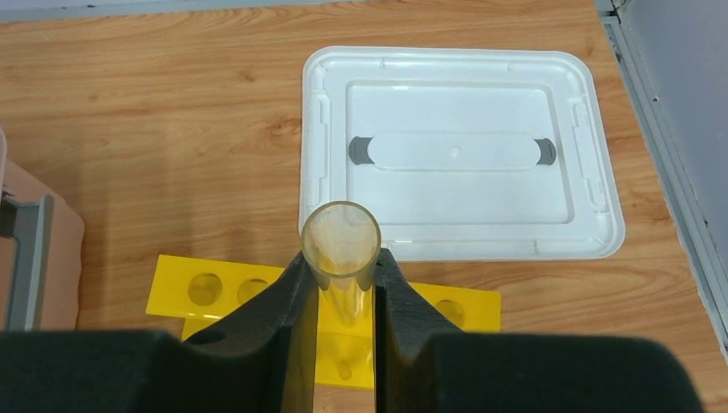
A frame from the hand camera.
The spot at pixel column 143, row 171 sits 393 millimeters from the camera.
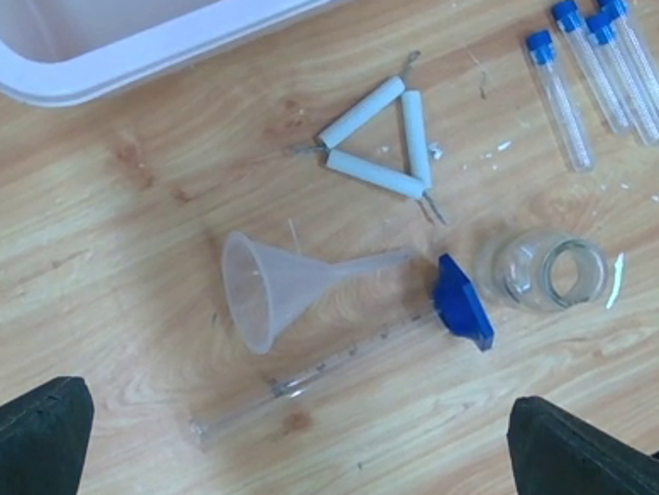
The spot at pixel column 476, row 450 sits 430 millimeters from the camera.
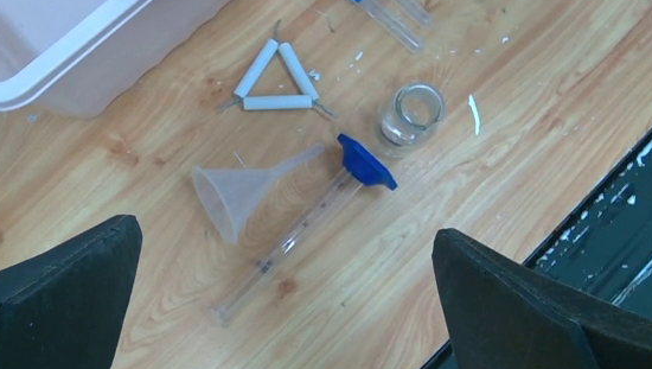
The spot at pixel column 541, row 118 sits 437 millimeters from the camera.
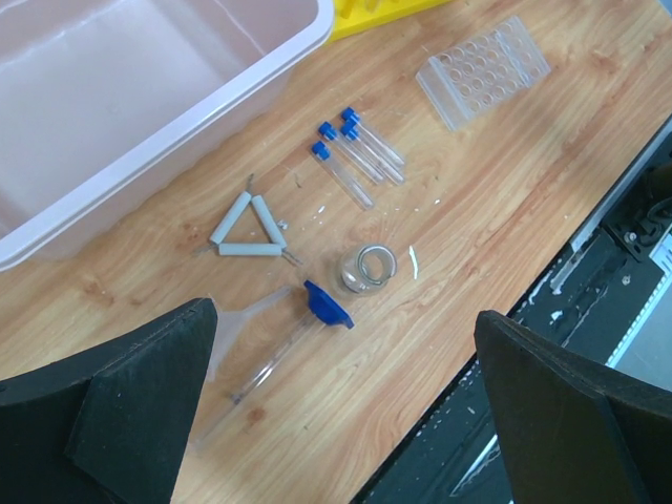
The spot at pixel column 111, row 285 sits 383 millimeters from the camera.
